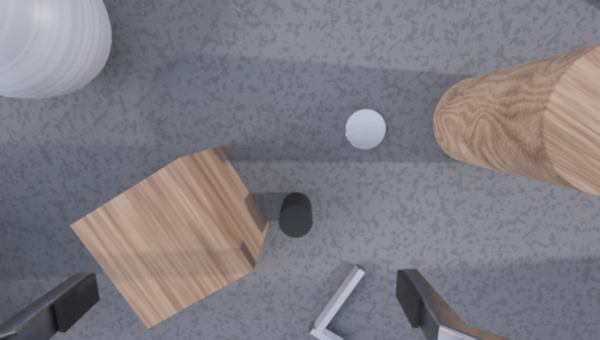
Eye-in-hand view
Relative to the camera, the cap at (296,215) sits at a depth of 142 millimeters.
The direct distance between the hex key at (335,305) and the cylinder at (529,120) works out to 134 millimeters.
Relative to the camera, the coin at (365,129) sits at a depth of 159 millimeters.
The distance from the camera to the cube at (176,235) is 116 millimeters.
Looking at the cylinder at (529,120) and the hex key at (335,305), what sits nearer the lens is the cylinder.
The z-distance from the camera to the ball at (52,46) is 110 millimeters.
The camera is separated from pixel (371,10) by 151 millimeters.
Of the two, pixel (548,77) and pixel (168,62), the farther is pixel (168,62).
